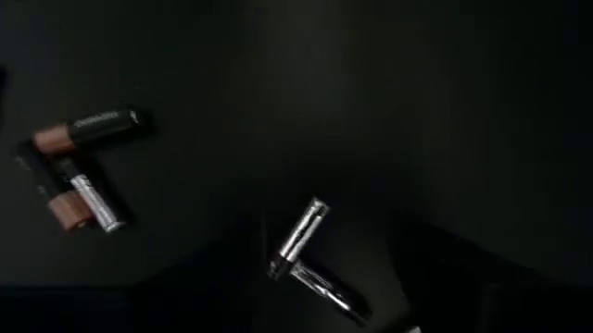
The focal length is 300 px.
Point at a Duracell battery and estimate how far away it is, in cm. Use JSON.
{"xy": [67, 204], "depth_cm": 14.2}
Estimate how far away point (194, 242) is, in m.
0.152
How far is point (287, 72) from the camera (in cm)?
14.8
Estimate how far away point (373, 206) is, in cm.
14.8
